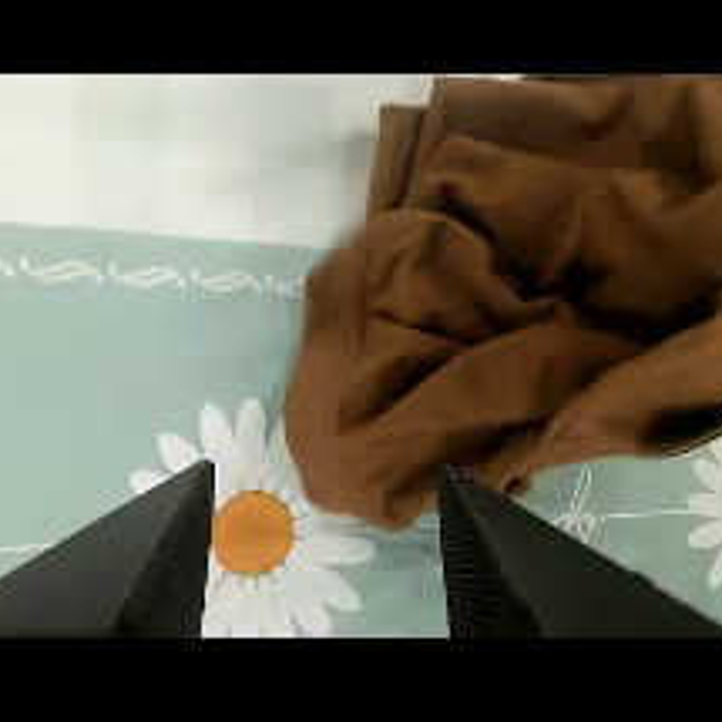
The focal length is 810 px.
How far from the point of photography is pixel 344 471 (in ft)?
1.181

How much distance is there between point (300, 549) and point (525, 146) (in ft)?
0.701

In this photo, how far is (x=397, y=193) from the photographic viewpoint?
39.1 cm

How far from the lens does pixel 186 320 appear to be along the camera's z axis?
35.0 cm

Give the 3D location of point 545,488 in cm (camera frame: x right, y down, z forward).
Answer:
(9.5, 6.6, 41.9)

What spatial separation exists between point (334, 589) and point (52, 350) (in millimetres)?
163

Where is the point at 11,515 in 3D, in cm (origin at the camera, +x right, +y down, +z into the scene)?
(-13.9, 6.1, 31.6)

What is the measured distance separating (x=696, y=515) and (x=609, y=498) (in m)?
0.062

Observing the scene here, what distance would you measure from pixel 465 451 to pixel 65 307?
0.188 m

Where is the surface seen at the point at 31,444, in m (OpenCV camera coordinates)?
(-0.132, 0.034, 0.321)

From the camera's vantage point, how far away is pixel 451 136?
0.379 metres

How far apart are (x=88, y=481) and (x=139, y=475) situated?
20 millimetres

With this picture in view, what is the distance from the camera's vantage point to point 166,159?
1.153 feet

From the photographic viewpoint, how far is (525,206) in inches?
14.90

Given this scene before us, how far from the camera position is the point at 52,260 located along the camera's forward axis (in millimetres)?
329

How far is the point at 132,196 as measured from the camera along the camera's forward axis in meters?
0.344

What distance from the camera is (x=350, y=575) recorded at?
14.63 inches

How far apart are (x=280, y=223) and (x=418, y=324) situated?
0.264ft
